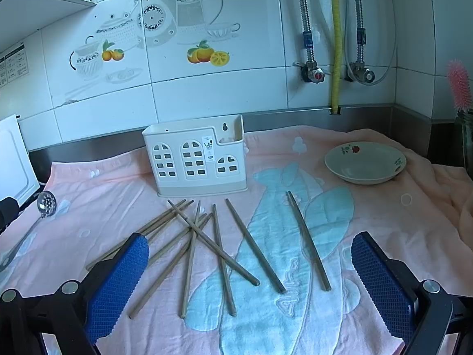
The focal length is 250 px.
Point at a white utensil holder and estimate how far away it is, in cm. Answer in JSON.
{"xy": [195, 156], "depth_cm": 46.7}
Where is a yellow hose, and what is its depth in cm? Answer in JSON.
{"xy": [335, 16], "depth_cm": 47.6}
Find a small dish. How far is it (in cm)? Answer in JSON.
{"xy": [358, 162], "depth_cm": 54.1}
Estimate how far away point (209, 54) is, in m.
0.549
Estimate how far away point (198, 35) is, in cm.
52.6
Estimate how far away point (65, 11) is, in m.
0.404
